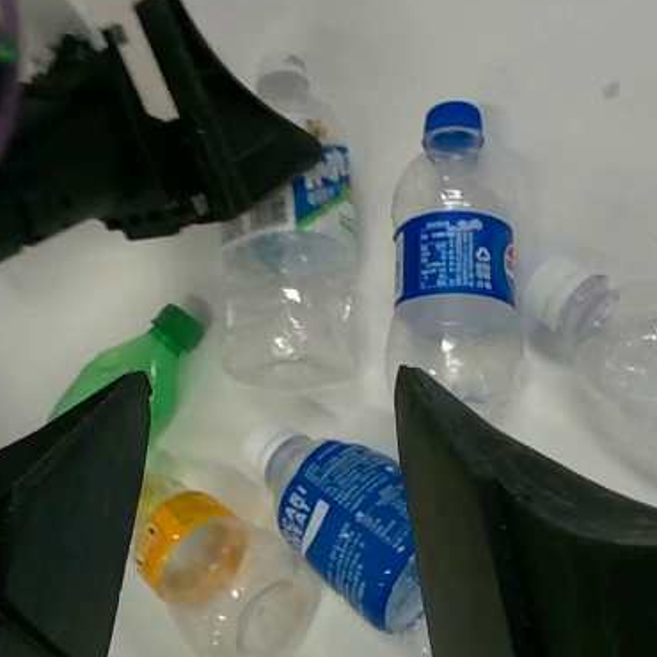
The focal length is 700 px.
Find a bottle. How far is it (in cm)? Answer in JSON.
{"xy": [457, 329], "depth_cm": 31.0}
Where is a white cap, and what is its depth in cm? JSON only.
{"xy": [560, 276], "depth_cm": 29.5}
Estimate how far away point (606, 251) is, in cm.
33.4
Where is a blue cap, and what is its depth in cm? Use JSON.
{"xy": [453, 116], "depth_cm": 35.6}
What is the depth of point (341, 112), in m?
0.456
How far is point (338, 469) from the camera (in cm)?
31.2
